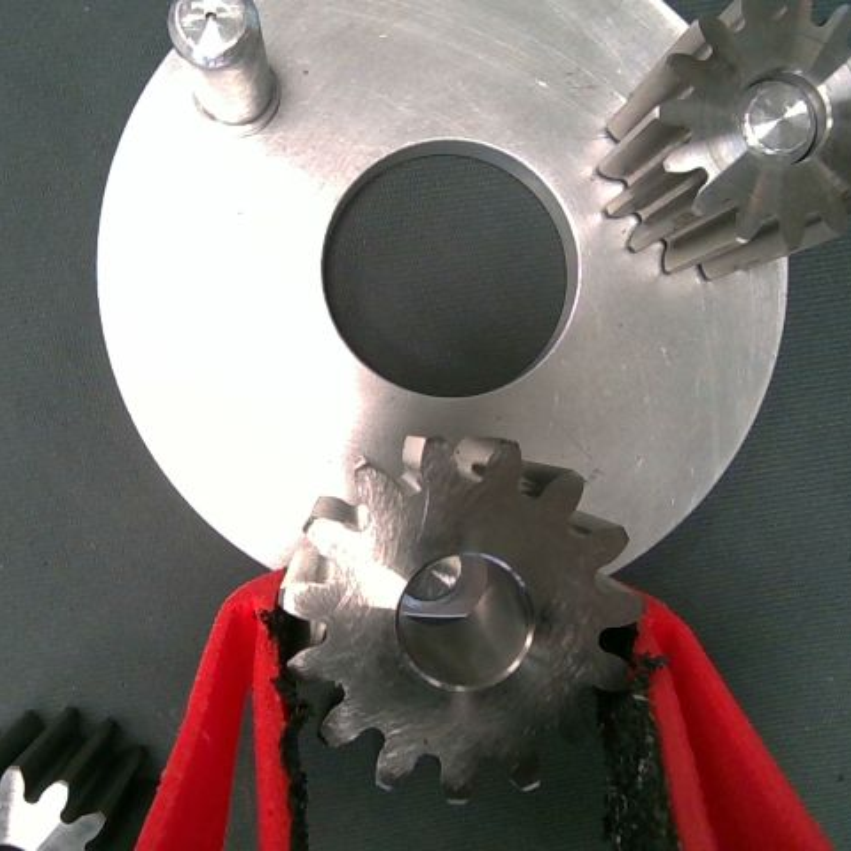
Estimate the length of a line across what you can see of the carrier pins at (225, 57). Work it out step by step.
Physical size ~ 1.2 cm
Opposite edges: (194, 66), (265, 48)
Size in pixels = sqrt((265 - 194)**2 + (66 - 48)**2) = 73 px
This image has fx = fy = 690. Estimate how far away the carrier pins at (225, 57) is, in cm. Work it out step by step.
Depth = focal length * physical size / size in pixels = 690 * 1.2 / 73 = 11.3 cm
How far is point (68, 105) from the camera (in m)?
0.135
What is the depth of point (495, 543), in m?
0.078
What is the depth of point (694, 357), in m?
0.135
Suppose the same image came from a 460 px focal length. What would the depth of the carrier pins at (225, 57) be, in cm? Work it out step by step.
Depth = focal length * physical size / size in pixels = 460 * 1.2 / 73 = 7.6 cm
